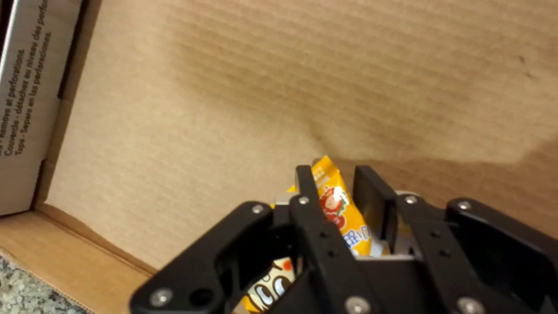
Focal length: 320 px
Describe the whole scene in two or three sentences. A black gripper with visible screws reaches over brown cardboard that looks like the inside of a box. Colorful yellow-orange packaging with cartoon-like artwork is partly visible between and beneath its fingers. A pale panel with printed text is at the left, and a speckled surface shows in the bottom-left corner.
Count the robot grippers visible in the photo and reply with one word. One
Which object has the greater depth, the packet near 335,205 or the point at 209,52? The point at 209,52.
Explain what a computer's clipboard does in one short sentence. It temporarily holds copied or cut data so that it can be pasted elsewhere.
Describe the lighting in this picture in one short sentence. The scene is fairly bright, with soft shadows falling across the cardboard.
